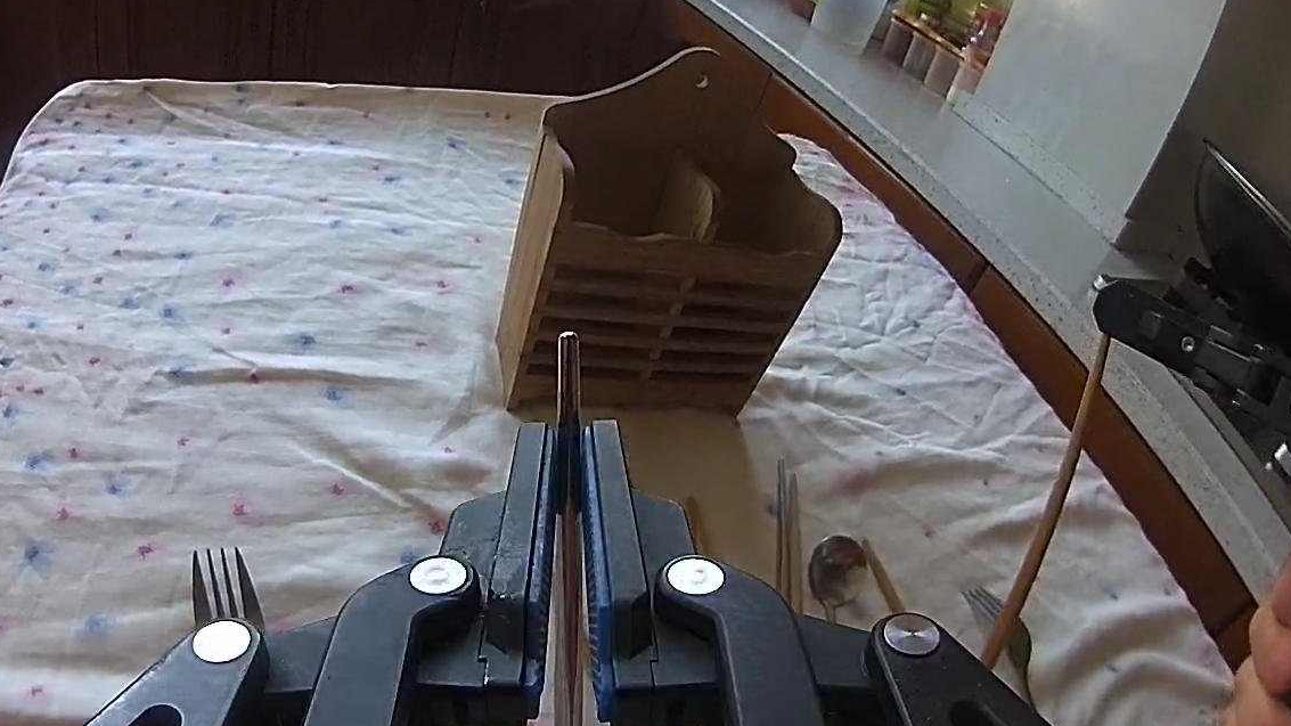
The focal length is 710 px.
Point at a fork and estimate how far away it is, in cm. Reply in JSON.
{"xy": [982, 602], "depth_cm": 31.5}
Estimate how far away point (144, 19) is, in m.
1.074
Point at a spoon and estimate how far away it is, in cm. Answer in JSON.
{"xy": [836, 567], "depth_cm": 30.4}
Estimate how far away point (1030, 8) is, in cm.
85.2
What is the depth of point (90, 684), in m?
0.183
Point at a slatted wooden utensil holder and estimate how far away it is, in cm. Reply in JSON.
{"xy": [666, 262], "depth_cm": 32.0}
